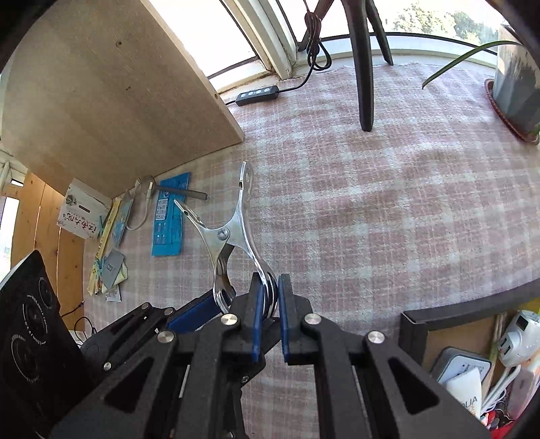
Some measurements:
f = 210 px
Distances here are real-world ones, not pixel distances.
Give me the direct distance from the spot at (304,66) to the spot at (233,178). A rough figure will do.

21 cm

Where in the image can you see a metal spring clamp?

(233,230)

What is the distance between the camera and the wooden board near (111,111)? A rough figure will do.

18 cm

